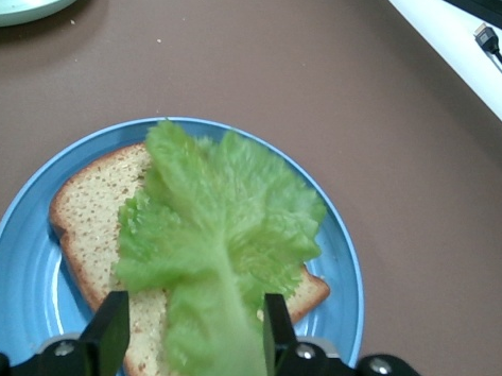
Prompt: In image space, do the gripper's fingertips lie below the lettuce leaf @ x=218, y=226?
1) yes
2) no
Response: 1

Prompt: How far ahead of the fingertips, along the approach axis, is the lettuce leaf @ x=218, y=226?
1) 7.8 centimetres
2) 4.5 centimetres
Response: 2

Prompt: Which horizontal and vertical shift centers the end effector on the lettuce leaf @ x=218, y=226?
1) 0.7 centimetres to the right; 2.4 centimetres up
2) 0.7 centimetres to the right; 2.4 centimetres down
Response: 1

